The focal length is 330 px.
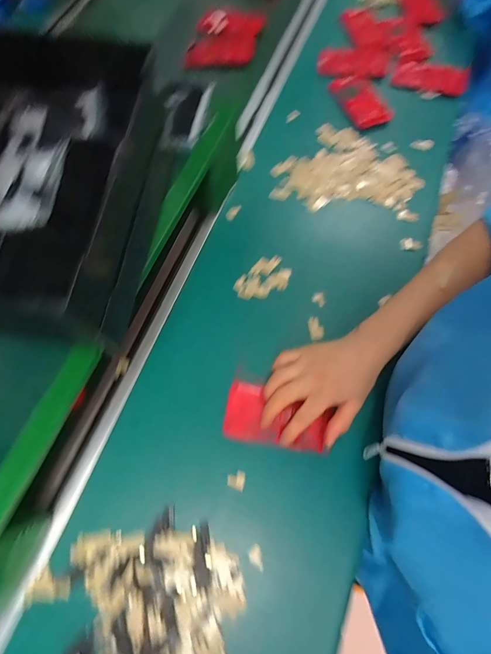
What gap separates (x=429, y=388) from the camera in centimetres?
27.6

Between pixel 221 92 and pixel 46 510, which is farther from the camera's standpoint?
pixel 221 92

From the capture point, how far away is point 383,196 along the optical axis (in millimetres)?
499

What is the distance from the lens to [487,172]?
727 millimetres

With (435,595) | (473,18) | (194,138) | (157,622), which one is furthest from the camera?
(473,18)

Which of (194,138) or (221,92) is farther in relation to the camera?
(221,92)

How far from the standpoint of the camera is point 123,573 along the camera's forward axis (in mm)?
338

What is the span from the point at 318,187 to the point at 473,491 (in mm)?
433

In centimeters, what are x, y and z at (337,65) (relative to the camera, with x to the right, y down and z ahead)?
(16.5, -46.9, 58.3)

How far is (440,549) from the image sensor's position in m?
0.23

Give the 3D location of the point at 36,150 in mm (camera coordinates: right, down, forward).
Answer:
(-174, -147, 276)

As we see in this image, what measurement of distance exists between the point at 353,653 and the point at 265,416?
3.433ft

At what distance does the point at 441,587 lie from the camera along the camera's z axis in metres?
0.23

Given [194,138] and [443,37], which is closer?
[194,138]

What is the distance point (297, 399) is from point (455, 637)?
199mm

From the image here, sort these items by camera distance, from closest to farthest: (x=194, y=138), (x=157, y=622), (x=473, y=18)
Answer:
1. (x=157, y=622)
2. (x=194, y=138)
3. (x=473, y=18)

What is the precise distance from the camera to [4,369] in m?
0.29

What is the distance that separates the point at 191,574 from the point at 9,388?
0.830 feet

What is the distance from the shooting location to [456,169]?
2.491 ft

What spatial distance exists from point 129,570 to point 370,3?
3.559 feet

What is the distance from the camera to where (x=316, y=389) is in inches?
13.45

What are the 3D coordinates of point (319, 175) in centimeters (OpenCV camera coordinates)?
(11.6, -23.5, 50.7)

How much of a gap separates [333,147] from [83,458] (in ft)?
1.88
